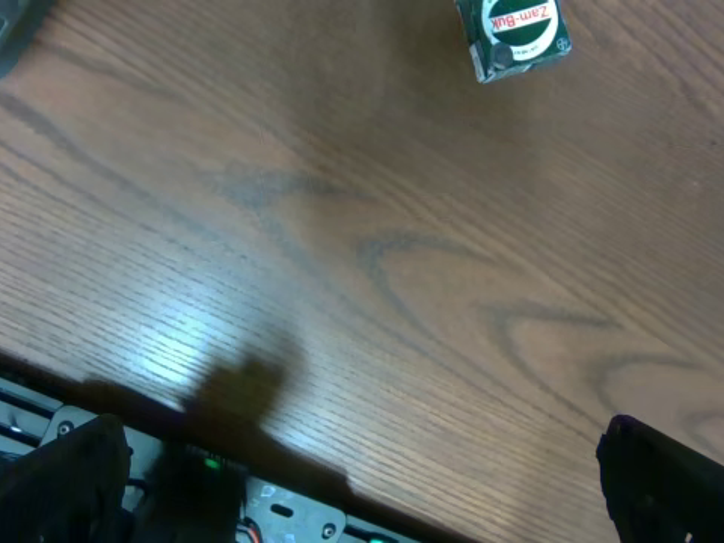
The z-distance from the camera to the point at (x=251, y=141) is 33.0 centimeters.
In this photo, of the point at (x=501, y=104) and the point at (x=668, y=471), the more distant one is the point at (x=501, y=104).
The range from the camera to the point at (x=141, y=269) is 32.6 centimeters.
The camera's distance to the point at (x=254, y=489) comes out to 32.2 centimeters.
Judging by eye, the point at (x=112, y=165) is 31.8 centimeters from the camera.
The z-distance from the camera to the point at (x=97, y=303) is 32.3 centimeters.
